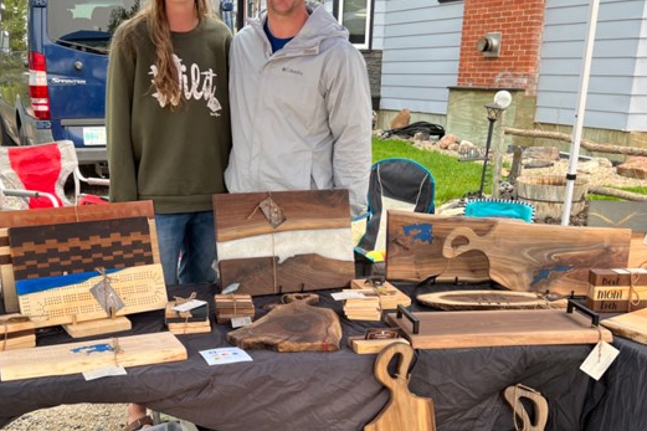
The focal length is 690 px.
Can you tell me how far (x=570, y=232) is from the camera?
2274 mm

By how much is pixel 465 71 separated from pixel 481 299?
25.4ft

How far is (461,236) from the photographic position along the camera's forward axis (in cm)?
234

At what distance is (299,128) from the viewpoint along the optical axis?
252 cm

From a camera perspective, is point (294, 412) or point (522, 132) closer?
point (294, 412)

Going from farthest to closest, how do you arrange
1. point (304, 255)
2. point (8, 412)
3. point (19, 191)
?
1. point (19, 191)
2. point (304, 255)
3. point (8, 412)

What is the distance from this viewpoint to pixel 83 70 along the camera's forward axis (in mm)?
5383

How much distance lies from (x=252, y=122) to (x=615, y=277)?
50.2 inches

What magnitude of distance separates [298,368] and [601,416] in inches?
35.0

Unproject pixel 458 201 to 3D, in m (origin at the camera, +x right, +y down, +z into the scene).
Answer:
(1.02, -0.09, 5.40)

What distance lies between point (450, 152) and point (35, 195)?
627 cm

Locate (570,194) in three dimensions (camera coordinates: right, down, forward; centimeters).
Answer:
(112, -9, 329)

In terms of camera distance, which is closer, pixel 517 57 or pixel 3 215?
pixel 3 215

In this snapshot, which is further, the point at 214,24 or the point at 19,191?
the point at 19,191

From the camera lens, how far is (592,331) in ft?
6.33

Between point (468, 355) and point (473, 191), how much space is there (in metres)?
4.77

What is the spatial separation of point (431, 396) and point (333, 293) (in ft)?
1.56

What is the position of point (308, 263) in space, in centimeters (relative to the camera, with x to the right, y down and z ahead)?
(-5, 16, 221)

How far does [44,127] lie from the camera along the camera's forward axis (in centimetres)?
547

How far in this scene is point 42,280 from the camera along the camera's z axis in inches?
73.1

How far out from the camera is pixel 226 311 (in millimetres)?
1947

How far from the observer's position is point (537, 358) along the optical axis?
1904 millimetres

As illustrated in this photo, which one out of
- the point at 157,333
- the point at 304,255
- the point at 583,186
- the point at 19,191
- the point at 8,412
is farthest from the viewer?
the point at 583,186
